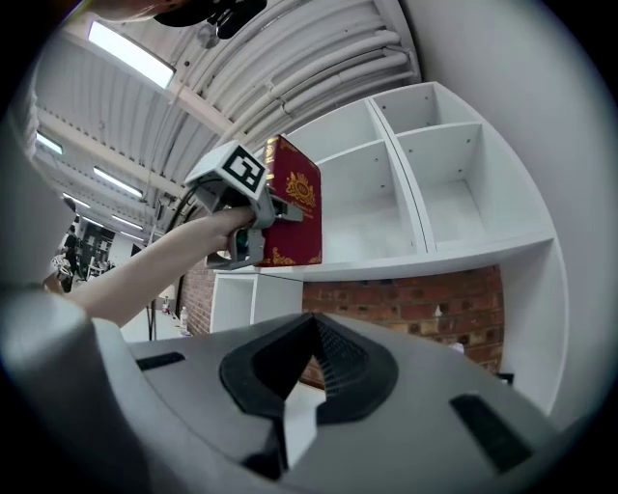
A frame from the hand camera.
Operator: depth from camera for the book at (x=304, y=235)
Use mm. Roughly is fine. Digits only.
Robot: 306
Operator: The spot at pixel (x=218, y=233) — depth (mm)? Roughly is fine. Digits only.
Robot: 174
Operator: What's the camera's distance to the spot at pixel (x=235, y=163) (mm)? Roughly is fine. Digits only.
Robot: 150
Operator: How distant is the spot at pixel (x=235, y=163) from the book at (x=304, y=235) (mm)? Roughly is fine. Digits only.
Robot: 191
